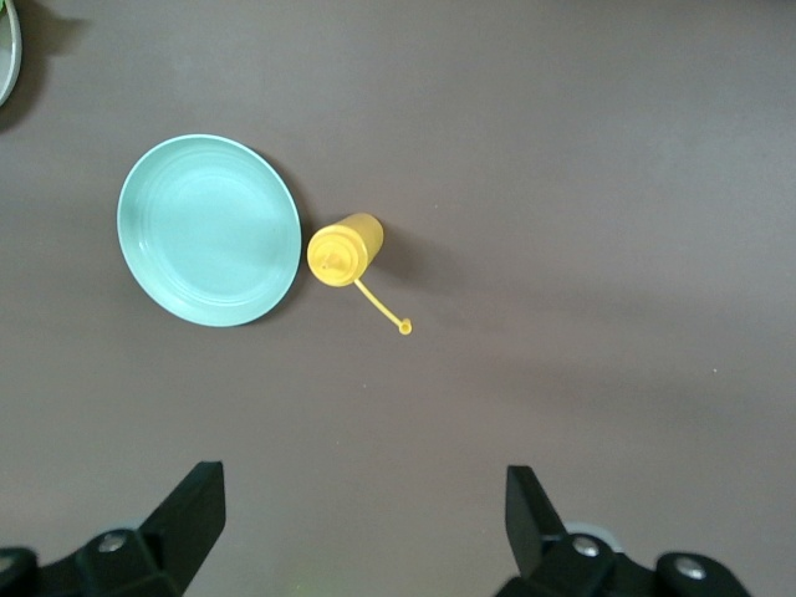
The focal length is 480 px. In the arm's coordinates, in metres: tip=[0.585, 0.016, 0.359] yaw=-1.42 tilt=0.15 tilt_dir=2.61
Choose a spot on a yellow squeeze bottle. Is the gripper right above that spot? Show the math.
Yellow squeeze bottle: at (343, 248)
Spot straight below the gripper: (420, 277)
Error right in the picture ≈ -0.050 m
Error up in the picture ≈ 0.051 m
Picture right, in the arm's axes = (cos(yaw), sin(yaw)) = (cos(-1.42), sin(-1.42)) = (0.150, -0.989)
Picture up, in the arm's axes = (-sin(yaw), cos(yaw)) = (0.989, 0.150)
Move = error right * picture right + error up * picture up = -0.050 * (0.150, -0.989) + 0.051 * (0.989, 0.150) = (0.043, 0.057) m
New position = tip + move = (0.585, 0.016) + (0.043, 0.057) = (0.628, 0.073) m
Length of the move = sqrt(0.043^2 + 0.057^2) = 0.071 m
Lined up (within 0.02 m)? 0.071 >= 0.02, so no
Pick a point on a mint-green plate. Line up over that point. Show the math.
Mint-green plate: at (208, 217)
Spot straight below the gripper: (420, 277)
Error right in the picture ≈ -0.226 m
Error up in the picture ≈ 0.067 m
Picture right, in the arm's axes = (cos(yaw), sin(yaw)) = (cos(-1.42), sin(-1.42)) = (0.150, -0.989)
Picture up, in the arm's axes = (-sin(yaw), cos(yaw)) = (0.989, 0.150)
Move = error right * picture right + error up * picture up = -0.226 * (0.150, -0.989) + 0.067 * (0.989, 0.150) = (0.032, 0.234) m
New position = tip + move = (0.585, 0.016) + (0.032, 0.234) = (0.617, 0.250) m
Length of the move = sqrt(0.032^2 + 0.234^2) = 0.236 m
Lined up already (within 0.02 m)? 0.236 >= 0.02, so no
